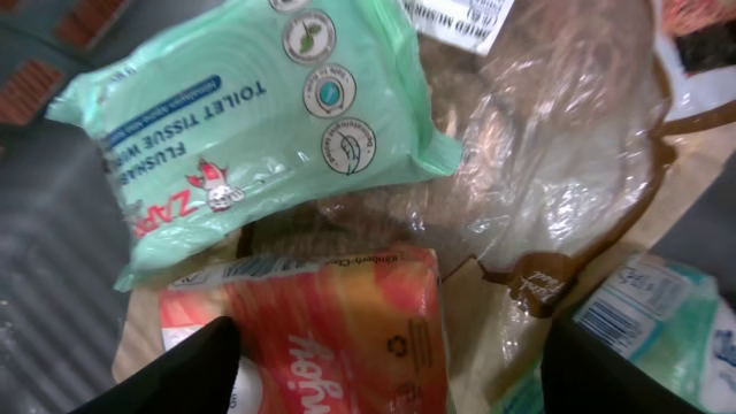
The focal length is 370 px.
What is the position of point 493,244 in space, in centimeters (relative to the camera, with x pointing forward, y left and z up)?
(11.5, -3.8, -1.1)

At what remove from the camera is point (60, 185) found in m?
0.147

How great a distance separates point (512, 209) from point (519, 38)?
4.9cm

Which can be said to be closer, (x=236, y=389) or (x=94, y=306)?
(x=236, y=389)

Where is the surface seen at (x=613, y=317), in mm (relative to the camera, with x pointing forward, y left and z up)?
(105, -69, -31)

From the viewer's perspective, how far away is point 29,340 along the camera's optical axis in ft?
0.518

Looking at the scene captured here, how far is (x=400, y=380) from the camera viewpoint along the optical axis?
0.085 meters

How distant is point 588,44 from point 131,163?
13.6 centimetres

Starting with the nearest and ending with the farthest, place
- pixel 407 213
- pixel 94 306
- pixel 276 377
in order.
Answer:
pixel 276 377 → pixel 407 213 → pixel 94 306

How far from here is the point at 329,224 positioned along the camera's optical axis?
12.5cm

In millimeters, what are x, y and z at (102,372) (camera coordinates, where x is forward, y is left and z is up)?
(156, 112, -69)

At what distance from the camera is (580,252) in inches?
4.52

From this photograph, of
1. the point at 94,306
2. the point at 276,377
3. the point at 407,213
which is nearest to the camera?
the point at 276,377

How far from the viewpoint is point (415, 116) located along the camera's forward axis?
0.096 metres

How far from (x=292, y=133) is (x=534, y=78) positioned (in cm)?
7.0

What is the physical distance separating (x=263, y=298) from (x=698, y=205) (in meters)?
0.145

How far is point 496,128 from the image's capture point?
0.109m

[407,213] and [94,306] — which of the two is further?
[94,306]

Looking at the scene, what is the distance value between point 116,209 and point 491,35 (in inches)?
5.94

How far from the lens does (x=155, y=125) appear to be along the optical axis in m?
0.106

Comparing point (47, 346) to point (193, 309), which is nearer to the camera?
point (193, 309)

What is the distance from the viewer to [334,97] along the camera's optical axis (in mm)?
95

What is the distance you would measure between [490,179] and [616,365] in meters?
0.058
